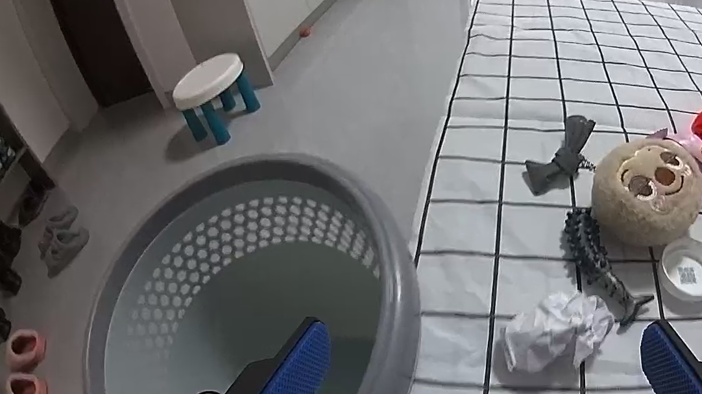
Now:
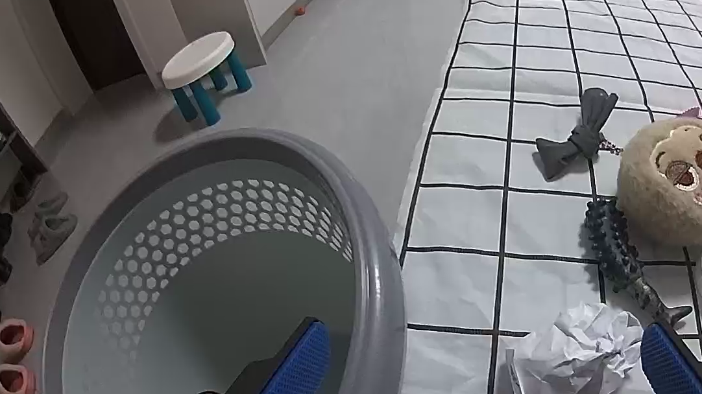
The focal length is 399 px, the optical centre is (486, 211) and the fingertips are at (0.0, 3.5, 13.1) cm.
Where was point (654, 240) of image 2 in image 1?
[622, 242]
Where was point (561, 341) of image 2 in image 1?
[542, 318]
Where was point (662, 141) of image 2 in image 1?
[628, 160]
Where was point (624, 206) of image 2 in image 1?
[596, 214]
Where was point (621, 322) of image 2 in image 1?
[591, 304]
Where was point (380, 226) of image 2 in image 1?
[398, 233]
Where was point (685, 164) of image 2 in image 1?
[645, 179]
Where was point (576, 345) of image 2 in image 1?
[553, 320]
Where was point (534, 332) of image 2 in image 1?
[522, 312]
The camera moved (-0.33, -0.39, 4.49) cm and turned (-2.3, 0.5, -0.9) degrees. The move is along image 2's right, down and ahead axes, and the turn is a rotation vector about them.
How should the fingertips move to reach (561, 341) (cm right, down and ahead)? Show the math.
Match in image 1: (542, 318)
Lens distortion: too large to triangulate
Depth ≈ 13.7 cm
Right of the camera ≈ 2.7 cm
Down from the camera ≈ 4.7 cm
Offset = (right, down, depth) - fingertips = (2.7, 4.7, 13.7) - (0.0, 3.5, 13.1) = (2.7, 1.2, 0.6) cm
Between the fingers? maybe
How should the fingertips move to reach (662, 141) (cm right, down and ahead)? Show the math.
Match in image 1: (628, 160)
Lens distortion: too large to triangulate
Depth ≈ 17.7 cm
Right of the camera ≈ 8.5 cm
Down from the camera ≈ -3.4 cm
Offset = (right, down, depth) - fingertips = (8.5, -3.4, 17.7) - (0.0, 3.5, 13.1) = (8.5, -6.9, 4.6) cm
Between the fingers? no
